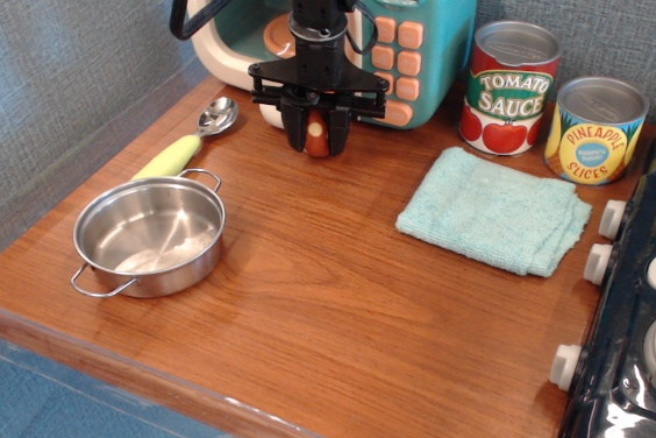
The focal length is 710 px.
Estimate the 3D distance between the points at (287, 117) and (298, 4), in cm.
9.3
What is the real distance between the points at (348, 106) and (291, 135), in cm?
5.4
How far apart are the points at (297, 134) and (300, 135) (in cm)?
0.4
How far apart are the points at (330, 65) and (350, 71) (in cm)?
3.1
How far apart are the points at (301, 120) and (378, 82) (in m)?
0.069
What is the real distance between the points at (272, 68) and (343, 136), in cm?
7.2
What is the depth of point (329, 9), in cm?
44.5
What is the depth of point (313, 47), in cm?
46.2
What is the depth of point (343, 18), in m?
0.474
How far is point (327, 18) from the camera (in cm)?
45.1
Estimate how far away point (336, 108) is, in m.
0.516
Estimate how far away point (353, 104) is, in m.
0.520
